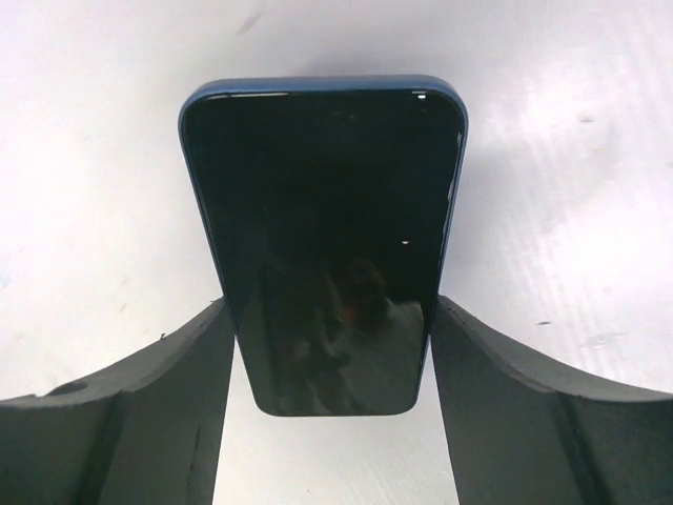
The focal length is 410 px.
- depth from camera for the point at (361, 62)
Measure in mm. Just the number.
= 157
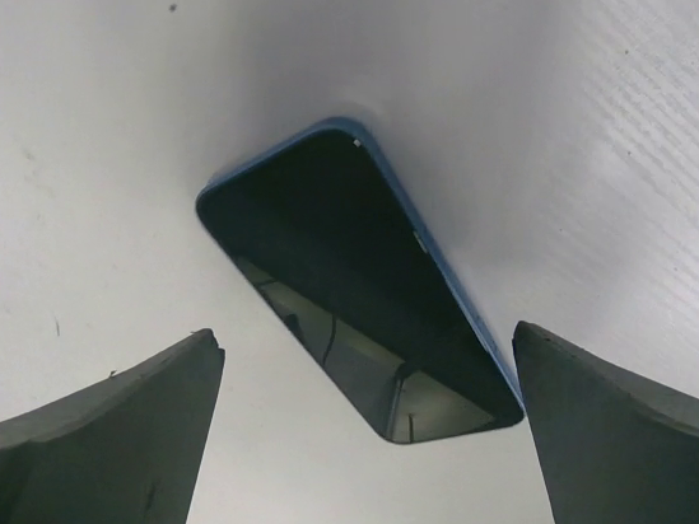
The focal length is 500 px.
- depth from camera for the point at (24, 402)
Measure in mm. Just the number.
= 298
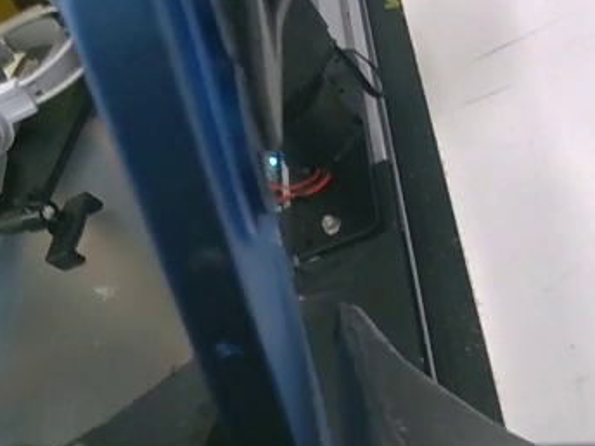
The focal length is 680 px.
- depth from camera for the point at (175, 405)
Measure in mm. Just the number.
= 91
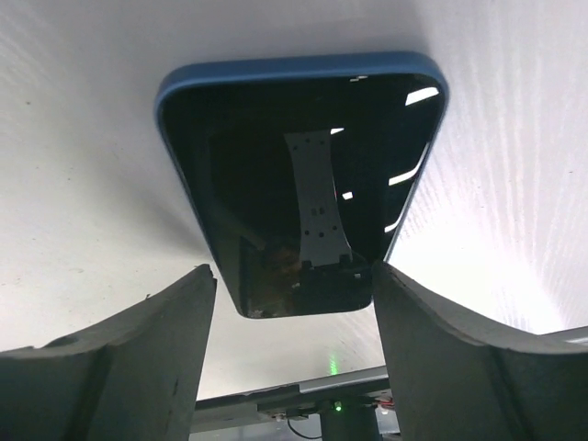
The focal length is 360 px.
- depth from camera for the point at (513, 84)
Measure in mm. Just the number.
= 93
